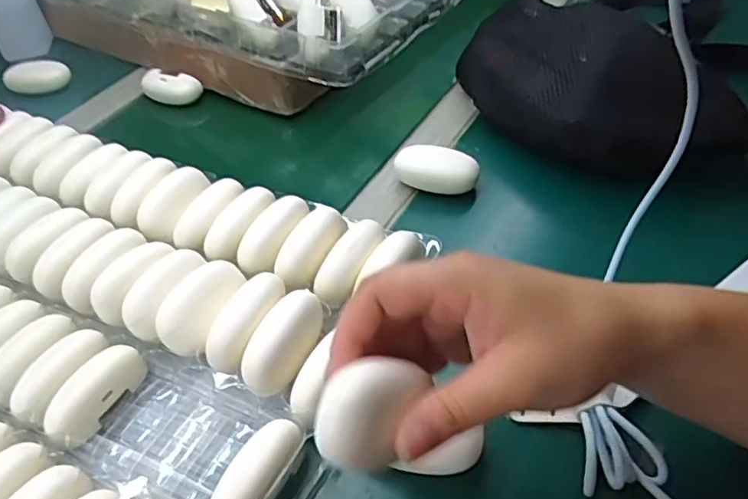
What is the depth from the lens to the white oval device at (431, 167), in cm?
49.4
